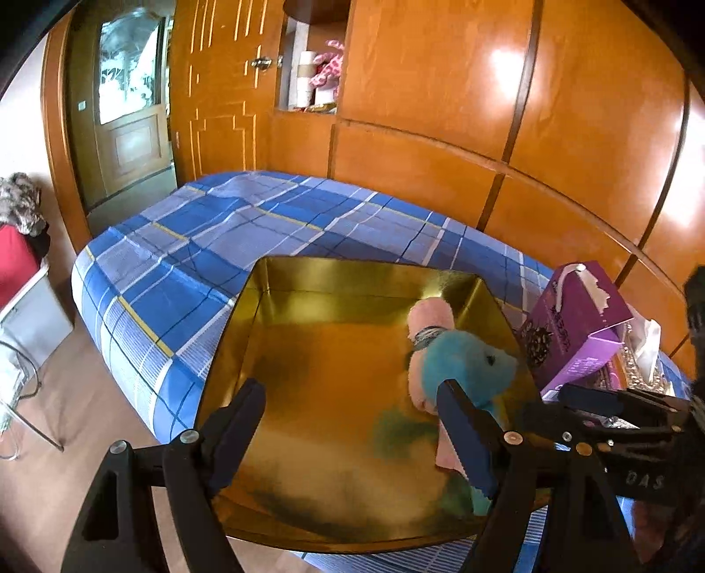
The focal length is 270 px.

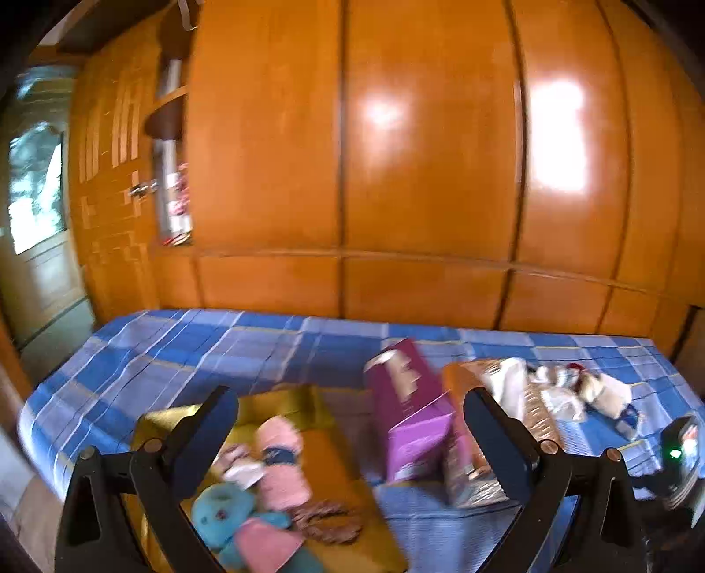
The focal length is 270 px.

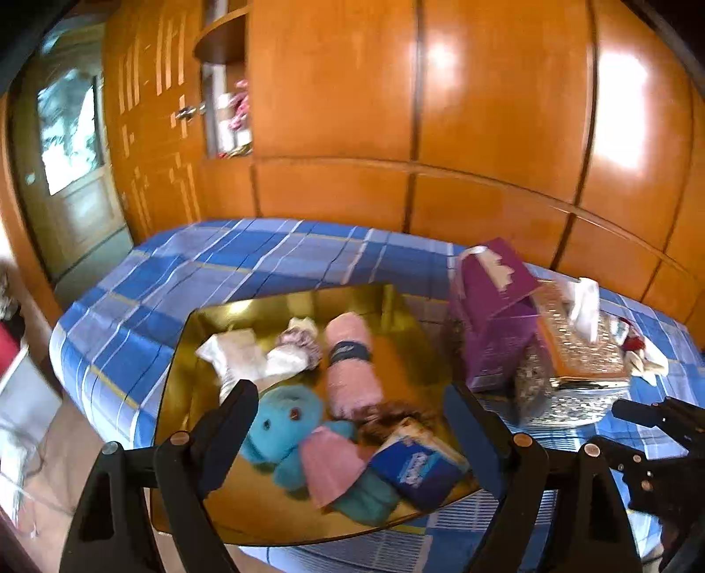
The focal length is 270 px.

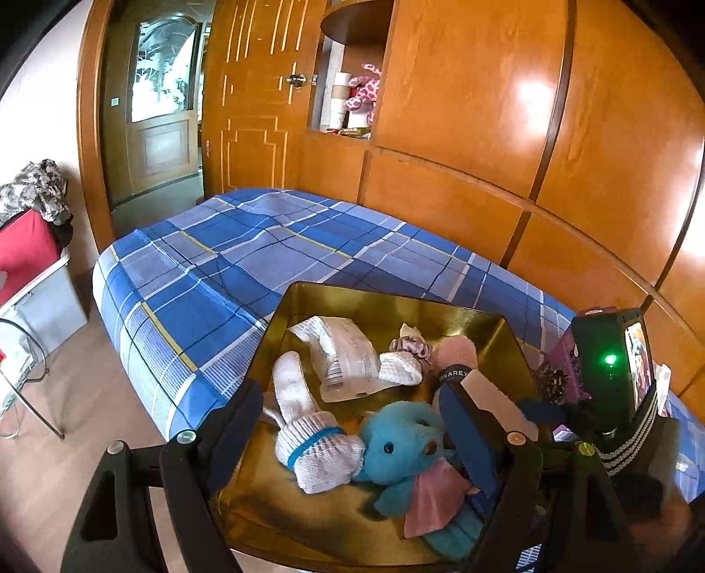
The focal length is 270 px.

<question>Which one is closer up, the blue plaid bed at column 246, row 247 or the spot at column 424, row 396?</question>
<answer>spot at column 424, row 396</answer>
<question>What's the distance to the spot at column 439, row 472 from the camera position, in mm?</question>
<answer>169</answer>
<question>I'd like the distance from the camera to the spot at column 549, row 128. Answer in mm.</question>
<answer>326</answer>
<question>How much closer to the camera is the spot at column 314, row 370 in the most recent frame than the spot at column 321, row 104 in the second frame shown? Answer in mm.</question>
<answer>177</answer>
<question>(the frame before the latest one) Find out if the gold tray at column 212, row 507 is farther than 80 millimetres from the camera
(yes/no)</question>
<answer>Yes.</answer>
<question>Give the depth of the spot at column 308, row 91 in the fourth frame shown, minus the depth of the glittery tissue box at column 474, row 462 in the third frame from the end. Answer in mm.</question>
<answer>709</answer>
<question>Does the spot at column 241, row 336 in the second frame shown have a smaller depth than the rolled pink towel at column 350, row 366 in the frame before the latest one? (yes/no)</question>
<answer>No.</answer>
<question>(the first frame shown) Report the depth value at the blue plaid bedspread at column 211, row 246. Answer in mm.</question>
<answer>380</answer>
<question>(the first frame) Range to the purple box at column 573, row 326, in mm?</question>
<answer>189</answer>
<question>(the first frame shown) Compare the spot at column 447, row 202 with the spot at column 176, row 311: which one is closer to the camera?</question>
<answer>spot at column 176, row 311</answer>
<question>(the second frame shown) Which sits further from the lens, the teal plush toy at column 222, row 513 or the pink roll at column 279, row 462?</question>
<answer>pink roll</answer>
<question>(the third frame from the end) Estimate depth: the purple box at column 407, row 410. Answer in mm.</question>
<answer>219</answer>
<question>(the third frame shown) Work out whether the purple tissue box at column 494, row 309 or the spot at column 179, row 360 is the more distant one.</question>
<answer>spot at column 179, row 360</answer>
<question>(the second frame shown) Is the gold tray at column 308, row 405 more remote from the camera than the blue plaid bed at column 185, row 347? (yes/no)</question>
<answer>No.</answer>
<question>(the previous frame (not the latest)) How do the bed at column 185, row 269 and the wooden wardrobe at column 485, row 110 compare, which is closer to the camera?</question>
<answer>wooden wardrobe</answer>
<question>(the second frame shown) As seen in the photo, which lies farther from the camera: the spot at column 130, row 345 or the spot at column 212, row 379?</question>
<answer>spot at column 130, row 345</answer>
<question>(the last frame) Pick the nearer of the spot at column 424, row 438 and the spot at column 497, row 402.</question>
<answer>spot at column 424, row 438</answer>
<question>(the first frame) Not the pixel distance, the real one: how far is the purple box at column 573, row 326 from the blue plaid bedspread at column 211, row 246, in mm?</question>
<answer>480</answer>
